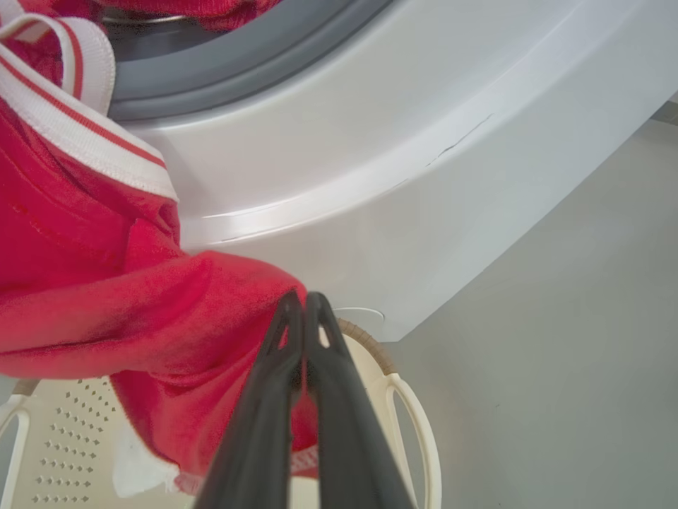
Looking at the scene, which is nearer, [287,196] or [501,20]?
[501,20]

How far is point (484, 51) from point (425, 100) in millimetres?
32

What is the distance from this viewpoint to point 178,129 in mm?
186

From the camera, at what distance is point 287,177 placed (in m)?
0.222

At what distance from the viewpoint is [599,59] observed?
16.8cm

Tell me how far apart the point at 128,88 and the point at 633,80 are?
246 millimetres

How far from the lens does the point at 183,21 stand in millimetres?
159

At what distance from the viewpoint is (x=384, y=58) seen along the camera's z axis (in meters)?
0.166

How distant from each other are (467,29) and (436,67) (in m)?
0.019

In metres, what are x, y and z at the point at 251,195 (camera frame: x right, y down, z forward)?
(-0.060, -0.040, 0.230)

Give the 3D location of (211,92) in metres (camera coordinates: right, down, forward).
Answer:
(-0.065, -0.082, 0.170)

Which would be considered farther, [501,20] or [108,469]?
[108,469]

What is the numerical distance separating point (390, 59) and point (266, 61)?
0.192 feet

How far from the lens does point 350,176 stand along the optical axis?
0.222 m

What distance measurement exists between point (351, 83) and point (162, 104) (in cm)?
9.9

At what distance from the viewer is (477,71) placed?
0.570 feet

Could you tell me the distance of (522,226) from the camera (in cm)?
23.9

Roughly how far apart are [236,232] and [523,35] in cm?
18.9

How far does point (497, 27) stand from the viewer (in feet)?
0.520

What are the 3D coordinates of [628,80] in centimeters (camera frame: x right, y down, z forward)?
(13.8, -8.3, 17.4)
